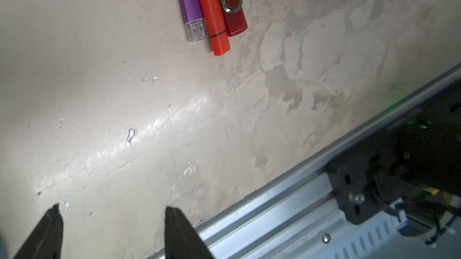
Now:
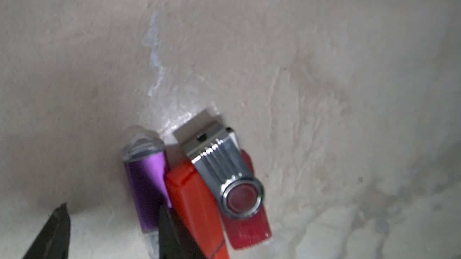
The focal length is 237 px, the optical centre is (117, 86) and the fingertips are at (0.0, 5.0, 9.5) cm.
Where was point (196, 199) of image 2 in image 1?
[212, 0]
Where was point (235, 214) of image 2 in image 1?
[230, 10]
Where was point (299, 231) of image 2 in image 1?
[261, 36]
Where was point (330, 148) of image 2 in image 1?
out of view
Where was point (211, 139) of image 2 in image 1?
out of view
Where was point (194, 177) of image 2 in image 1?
out of view
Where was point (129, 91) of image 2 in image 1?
out of view
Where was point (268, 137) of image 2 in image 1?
out of view
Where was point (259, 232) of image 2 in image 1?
[241, 25]
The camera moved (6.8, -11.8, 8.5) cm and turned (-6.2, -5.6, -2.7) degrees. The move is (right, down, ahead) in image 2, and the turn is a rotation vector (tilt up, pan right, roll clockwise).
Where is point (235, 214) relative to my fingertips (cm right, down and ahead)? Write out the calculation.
Match in image 1: (230, 10)
Lens distortion: small
Corrected for the turn = (230, 10) rotated by (6.2, 5.6, 2.7) degrees = (270, -18)
Disparity in y = -18 - 214 = -232 px
Pixels from centre = -18 - 86 = -104 px
Depth = (focal length × move down - pixels from centre × move ahead) / disparity = (237 × (-11.8) - (-104) × 8.5) / (-232) = (-2796.6 - (-884)) / (-232) = -1912.6 / (-232) = 8.2 cm
Right of the camera ≈ 4.1 cm
Down from the camera ≈ 4.2 cm
Offset = (right, down, depth) - fingertips = (4.1, 4.2, 8.2) - (0.0, 5.0, 9.5) = (4.1, -0.8, -1.3) cm
If I closed now, would that point be between the fingertips? maybe
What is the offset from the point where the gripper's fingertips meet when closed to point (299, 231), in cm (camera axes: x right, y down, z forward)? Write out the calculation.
Match in image 1: (261, 36)
Lens distortion: small
Corrected for the turn = (261, 36) rotated by (6.2, 5.6, 2.7) degrees = (303, 12)
Disparity in y = 12 - 231 = -219 px
Pixels from centre = 12 - 86 = -74 px
Depth = (focal length × move down - pixels from centre × move ahead) / disparity = (237 × (-11.8) - (-74) × 8.5) / (-219) = (-2796.6 - (-629)) / (-219) = -2167.6 / (-219) = 9.9 cm
Right of the camera ≈ 7.7 cm
Down from the camera ≈ 5.7 cm
Offset = (right, down, depth) - fingertips = (7.7, 5.7, 9.9) - (0.0, 5.0, 9.5) = (7.7, 0.7, 0.4) cm
If I closed now, would that point be between the fingertips? no
